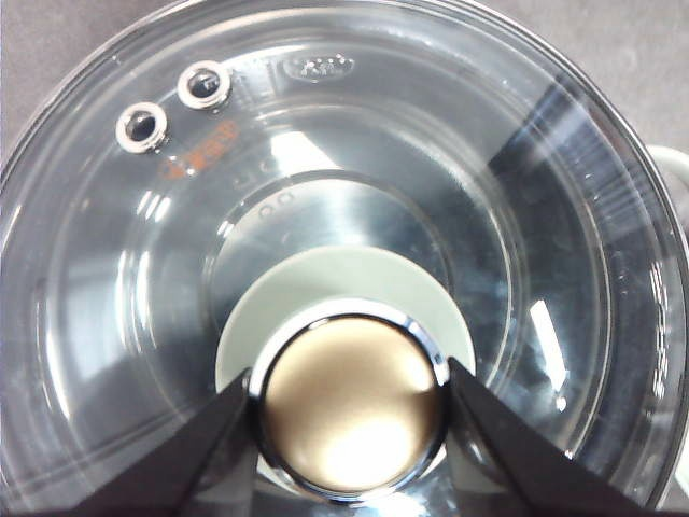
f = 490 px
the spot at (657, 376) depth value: 170 millimetres
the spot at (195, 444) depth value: 89 millimetres
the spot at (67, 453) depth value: 174 millimetres
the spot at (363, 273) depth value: 128 millimetres
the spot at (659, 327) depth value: 171 millimetres
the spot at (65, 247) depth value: 173 millimetres
